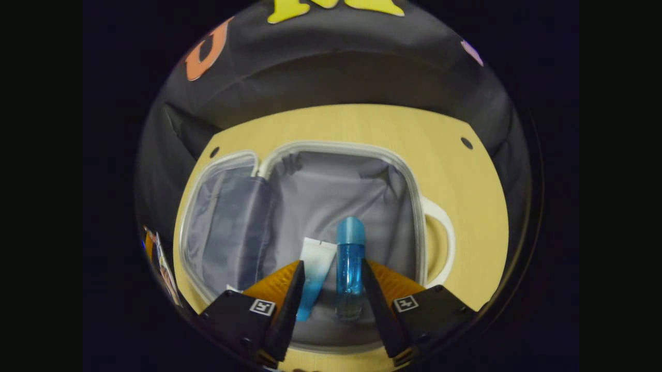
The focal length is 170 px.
**Question:** Find the depth of the spot at (449, 141). Give it in centimetres. Format: JSON
**Answer:** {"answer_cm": 33.9}

**Question:** Find the depth of the spot at (354, 135). Give it in centimetres. Format: JSON
**Answer:** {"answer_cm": 36.8}

**Question:** Find the depth of the spot at (431, 179). Give it in centimetres. Format: JSON
**Answer:** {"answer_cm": 29.5}

**Question:** Find the depth of the spot at (326, 131). Give it in centimetres. Format: JSON
**Answer:** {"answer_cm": 38.5}

**Question:** Find the depth of the spot at (412, 84). Give it in centimetres. Format: JSON
**Answer:** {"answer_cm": 37.2}

**Question:** Find the depth of the spot at (386, 179). Give it in centimetres. Format: JSON
**Answer:** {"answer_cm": 25.8}

